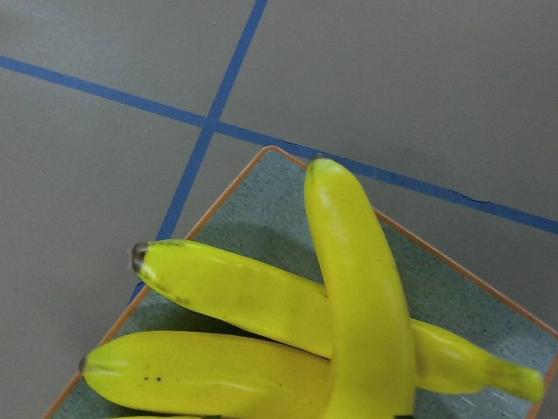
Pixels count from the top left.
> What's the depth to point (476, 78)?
356 mm
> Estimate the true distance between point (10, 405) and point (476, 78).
435 mm
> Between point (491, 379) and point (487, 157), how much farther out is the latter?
155 mm
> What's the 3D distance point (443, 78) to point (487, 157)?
80 mm
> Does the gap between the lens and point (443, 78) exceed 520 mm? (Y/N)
N
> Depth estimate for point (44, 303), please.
282 mm
